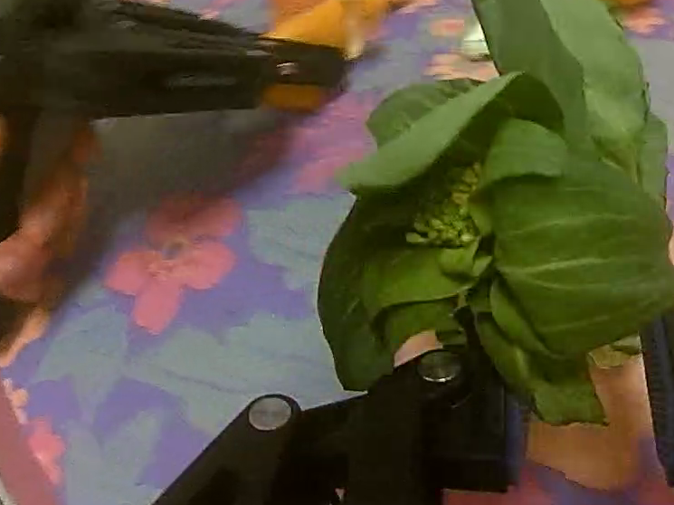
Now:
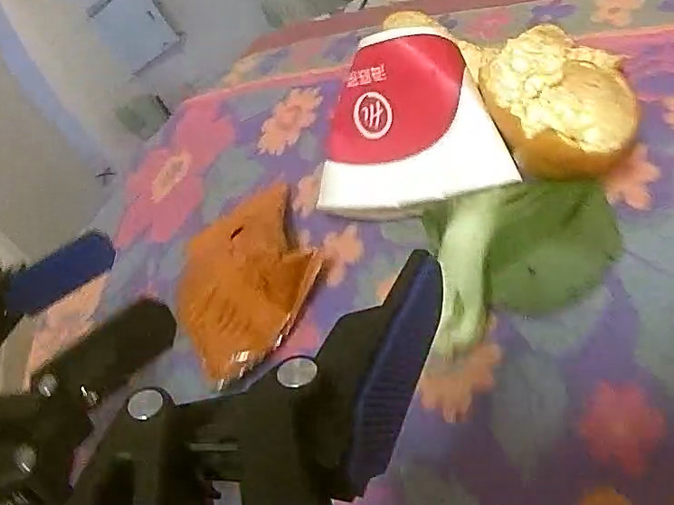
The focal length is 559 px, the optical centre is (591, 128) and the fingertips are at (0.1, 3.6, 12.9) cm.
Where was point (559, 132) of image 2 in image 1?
out of view
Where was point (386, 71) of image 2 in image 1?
out of view
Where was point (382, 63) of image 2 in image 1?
out of view
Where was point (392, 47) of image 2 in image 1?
out of view
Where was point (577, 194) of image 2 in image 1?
[605, 4]
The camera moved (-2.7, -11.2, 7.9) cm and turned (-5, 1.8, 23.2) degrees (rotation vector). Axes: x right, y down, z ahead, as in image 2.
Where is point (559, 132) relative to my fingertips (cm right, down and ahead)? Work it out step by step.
Same point in image 1: out of view, so can't triangulate
Depth ≈ 20.7 cm
Right of the camera = (x - centre x) × depth / focal length = (559 - 591) × 20.7 / 559 = -1.2 cm
Down from the camera = (y - centre y) × depth / focal length = (132 - 128) × 20.7 / 559 = 0.1 cm
Offset = (right, down, depth) - fingertips = (-1.2, 0.1, 20.7) - (0.1, 3.6, 12.9) = (-1.3, -3.5, 7.8) cm
Between the fingers? no
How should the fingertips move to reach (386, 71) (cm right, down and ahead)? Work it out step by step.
Same point in image 1: out of view, so can't triangulate
Depth ≈ 22.8 cm
Right of the camera ≈ -8.8 cm
Down from the camera ≈ -2.4 cm
Offset = (right, down, depth) - fingertips = (-8.8, -2.4, 22.8) - (0.1, 3.6, 12.9) = (-8.9, -6.0, 9.9) cm
Between the fingers? no
